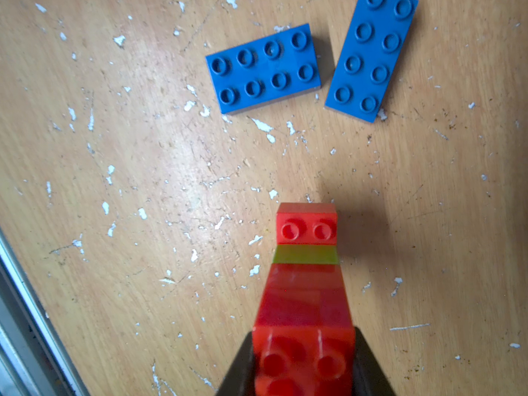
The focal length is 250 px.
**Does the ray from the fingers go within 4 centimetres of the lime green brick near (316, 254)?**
yes

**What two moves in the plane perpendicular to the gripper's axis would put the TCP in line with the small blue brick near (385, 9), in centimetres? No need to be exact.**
right: 5 centimetres; up: 11 centimetres

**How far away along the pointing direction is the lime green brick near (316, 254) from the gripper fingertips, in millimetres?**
31 millimetres

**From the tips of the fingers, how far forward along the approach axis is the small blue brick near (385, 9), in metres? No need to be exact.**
0.10 metres

